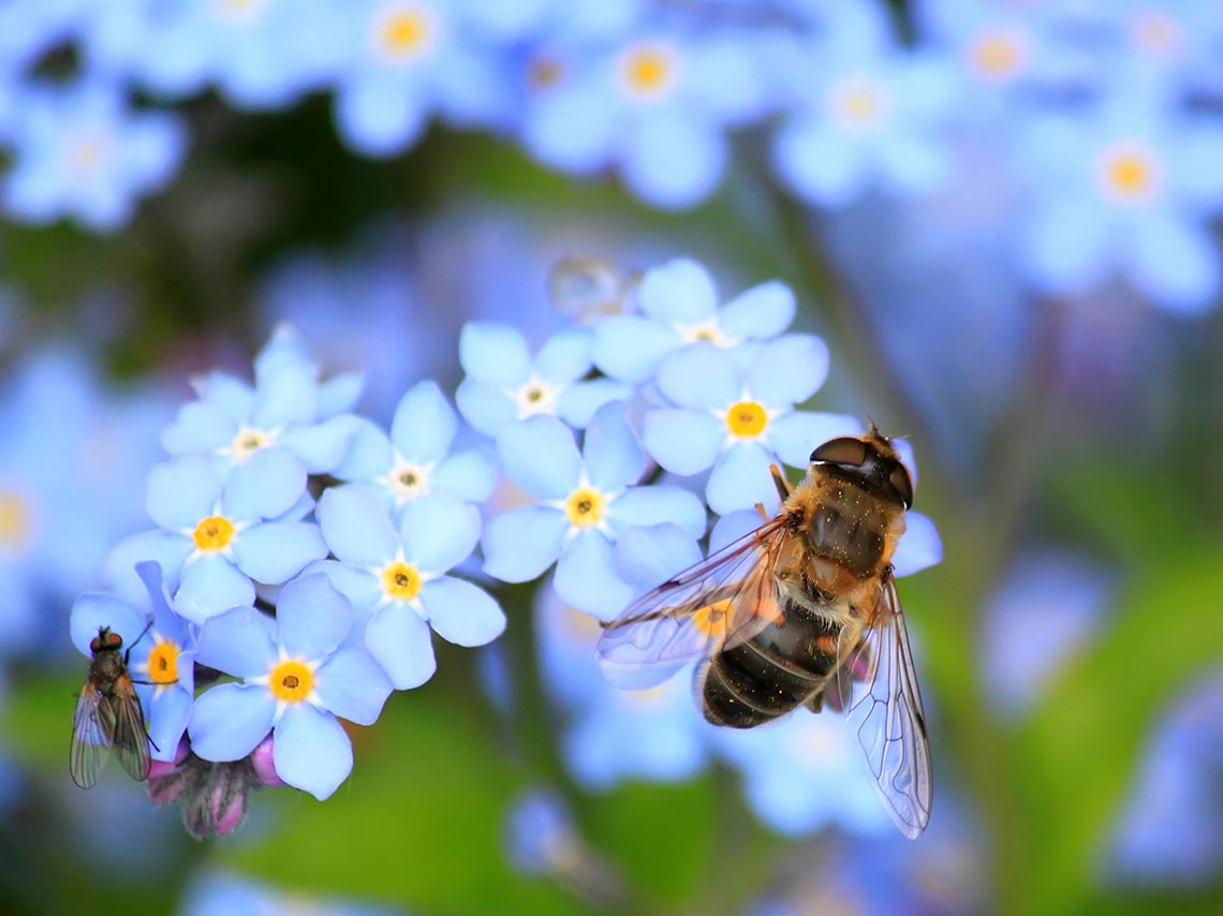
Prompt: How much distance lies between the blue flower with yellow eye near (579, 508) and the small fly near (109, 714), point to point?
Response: The direct distance between the blue flower with yellow eye near (579, 508) and the small fly near (109, 714) works out to 1.9 centimetres.

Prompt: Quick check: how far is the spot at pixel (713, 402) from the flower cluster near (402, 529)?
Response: Straight-line distance, the spot at pixel (713, 402) to the flower cluster near (402, 529): 1.3 centimetres.

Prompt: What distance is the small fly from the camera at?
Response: The range from the camera to the small fly is 8.4 centimetres.

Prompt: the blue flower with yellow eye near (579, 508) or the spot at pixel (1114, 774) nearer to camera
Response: Of the two, the blue flower with yellow eye near (579, 508) and the spot at pixel (1114, 774), the one nearest the camera is the blue flower with yellow eye near (579, 508).

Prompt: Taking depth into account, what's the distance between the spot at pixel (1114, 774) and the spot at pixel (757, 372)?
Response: distance from the spot at pixel (1114, 774) to the spot at pixel (757, 372) is roughly 4.5 centimetres

